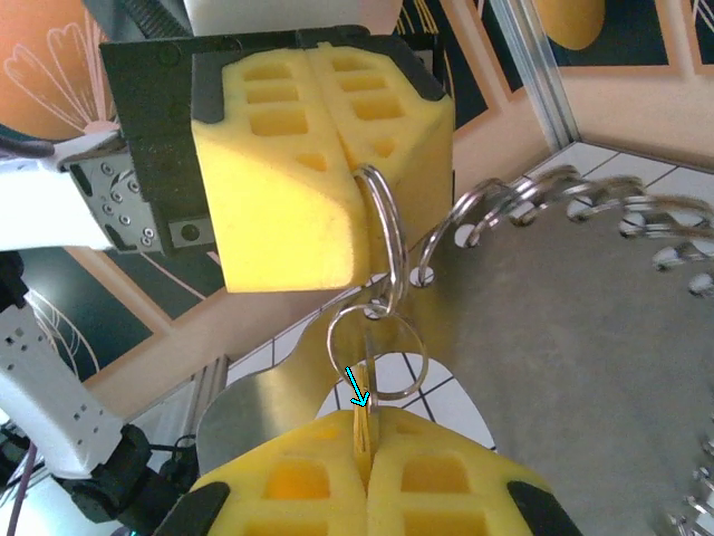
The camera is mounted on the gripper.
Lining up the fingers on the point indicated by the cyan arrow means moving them zero centimetres left and two centimetres up.
